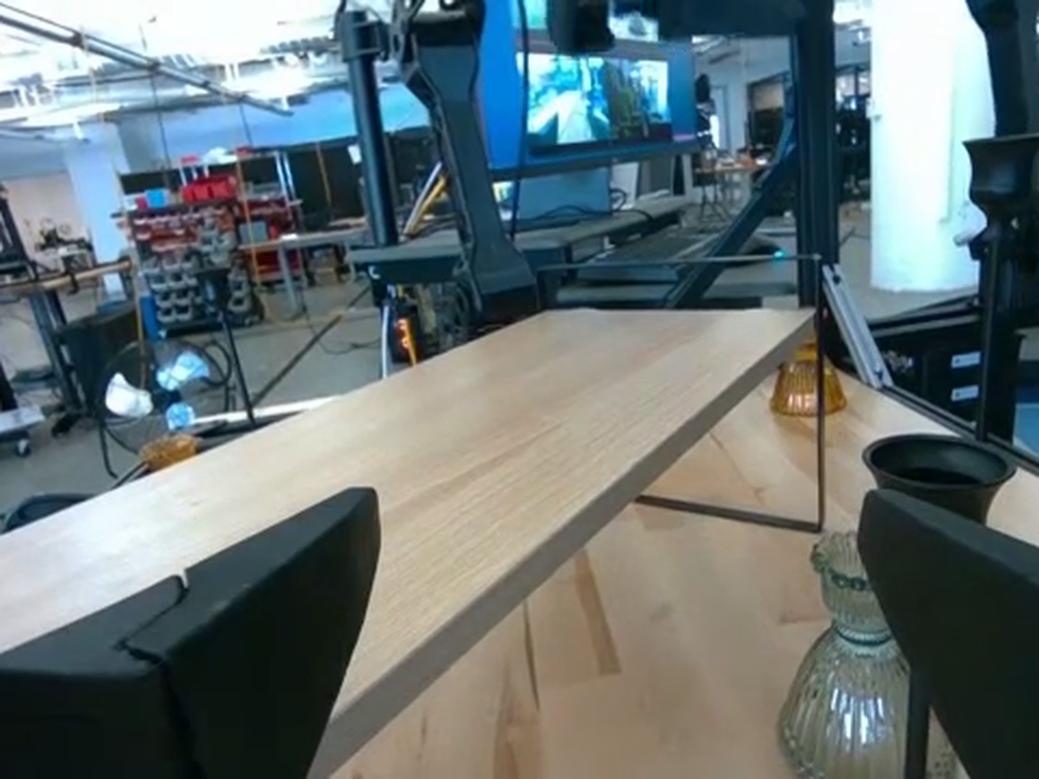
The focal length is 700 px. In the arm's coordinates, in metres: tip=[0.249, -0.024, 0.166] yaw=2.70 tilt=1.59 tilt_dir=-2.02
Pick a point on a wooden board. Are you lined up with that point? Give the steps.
Wooden board: pixel (507, 442)
Where the gripper would land if it went straight down: (653, 766)
Error right in the picture ~ -0.037 m
Error up in the picture ~ 0.154 m
Picture right, in the arm's axes = (cos(yaw), sin(yaw)) = (cos(2.70), sin(2.70)) = (-0.904, 0.427)
Picture up, in the arm's axes = (-sin(yaw), cos(yaw)) = (-0.427, -0.904)
Move = error right * picture right + error up * picture up = -0.037 * (-0.904, 0.427) + 0.154 * (-0.427, -0.904) = (-0.032, -0.155) m
Goal = tip + move = (0.249, -0.024) + (-0.032, -0.155) = (0.217, -0.179) m
Distance to move = sqrt((-0.032)**2 + (-0.155)**2) = 0.158 m
Lined up (within 0.02 m)? 0.158 >= 0.02, so no
